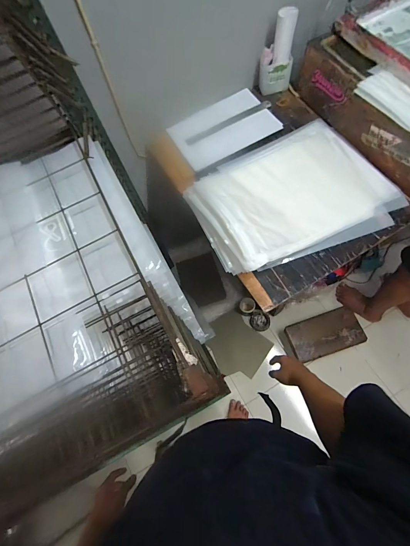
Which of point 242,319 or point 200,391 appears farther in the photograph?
point 242,319

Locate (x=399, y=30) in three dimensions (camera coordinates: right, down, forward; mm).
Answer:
(540, -672, 785)

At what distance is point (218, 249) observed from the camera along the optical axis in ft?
2.429

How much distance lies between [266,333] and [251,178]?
32.81 inches

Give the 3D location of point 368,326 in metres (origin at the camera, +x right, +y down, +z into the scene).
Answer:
(0.760, 0.249, 1.312)

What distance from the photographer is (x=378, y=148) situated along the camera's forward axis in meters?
0.773

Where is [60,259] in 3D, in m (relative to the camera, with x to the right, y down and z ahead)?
(-0.278, -0.026, 0.544)

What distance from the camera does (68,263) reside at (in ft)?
1.785

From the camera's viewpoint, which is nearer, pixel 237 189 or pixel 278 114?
pixel 237 189

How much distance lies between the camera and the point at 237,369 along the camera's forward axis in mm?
1366

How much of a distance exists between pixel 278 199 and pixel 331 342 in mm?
776

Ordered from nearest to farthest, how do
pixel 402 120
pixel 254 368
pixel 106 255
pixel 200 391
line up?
pixel 200 391 < pixel 106 255 < pixel 402 120 < pixel 254 368

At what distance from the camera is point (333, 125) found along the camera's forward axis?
874 mm

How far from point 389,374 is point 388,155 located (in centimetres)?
96.6

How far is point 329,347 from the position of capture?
1240mm

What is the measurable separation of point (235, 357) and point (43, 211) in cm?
108.4

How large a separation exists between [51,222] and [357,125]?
0.839 m

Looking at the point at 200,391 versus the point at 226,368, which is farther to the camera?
the point at 226,368

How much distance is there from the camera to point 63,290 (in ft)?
1.732

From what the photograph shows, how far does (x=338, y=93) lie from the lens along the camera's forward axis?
0.802 meters

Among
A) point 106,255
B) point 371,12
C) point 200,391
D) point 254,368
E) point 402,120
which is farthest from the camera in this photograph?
point 254,368

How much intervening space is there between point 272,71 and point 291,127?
0.603ft

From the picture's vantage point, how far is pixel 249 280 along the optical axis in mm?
729
